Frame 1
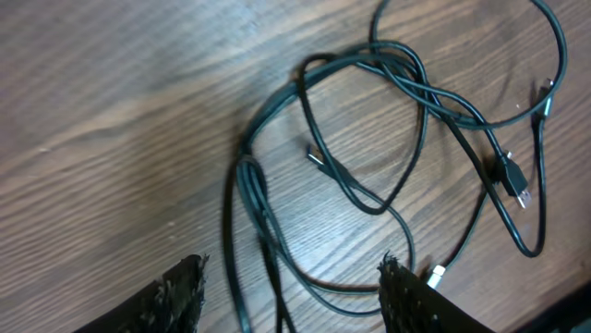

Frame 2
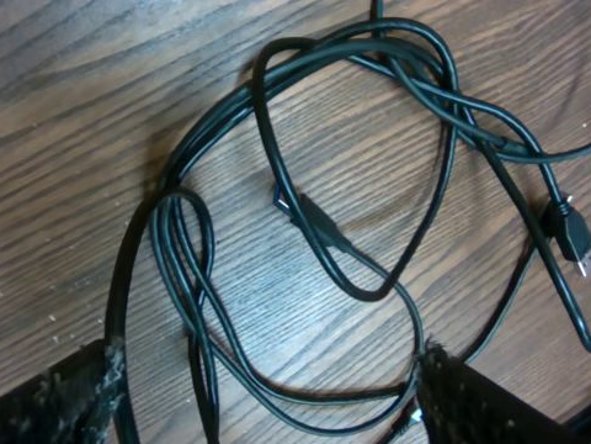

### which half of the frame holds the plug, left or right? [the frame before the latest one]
right

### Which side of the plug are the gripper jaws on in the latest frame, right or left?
left

